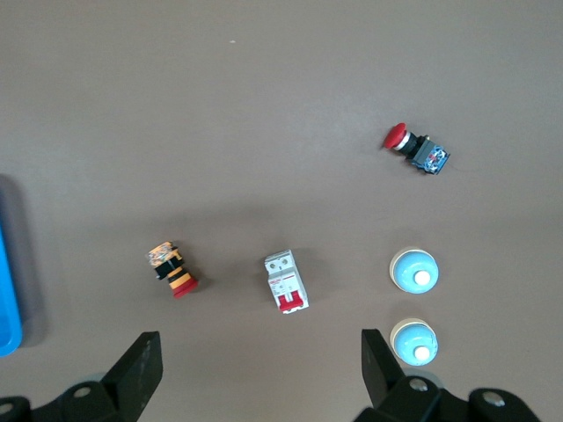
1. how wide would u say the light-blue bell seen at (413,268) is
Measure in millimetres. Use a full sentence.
The real width of the light-blue bell seen at (413,268) is roughly 63 mm.
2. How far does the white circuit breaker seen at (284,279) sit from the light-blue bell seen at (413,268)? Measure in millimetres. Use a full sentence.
Taking depth into account, the light-blue bell seen at (413,268) and the white circuit breaker seen at (284,279) are 177 mm apart.
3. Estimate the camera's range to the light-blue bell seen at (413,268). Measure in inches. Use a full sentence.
The camera is separated from the light-blue bell seen at (413,268) by 18.0 in.
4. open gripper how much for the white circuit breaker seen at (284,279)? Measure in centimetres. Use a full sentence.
The white circuit breaker seen at (284,279) is approximately 4.0 cm in width.
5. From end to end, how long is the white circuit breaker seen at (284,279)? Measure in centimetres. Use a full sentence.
The longest side of the white circuit breaker seen at (284,279) is approximately 7.7 cm.
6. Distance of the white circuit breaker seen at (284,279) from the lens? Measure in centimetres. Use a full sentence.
The distance from the camera to the white circuit breaker seen at (284,279) is 43.0 cm.
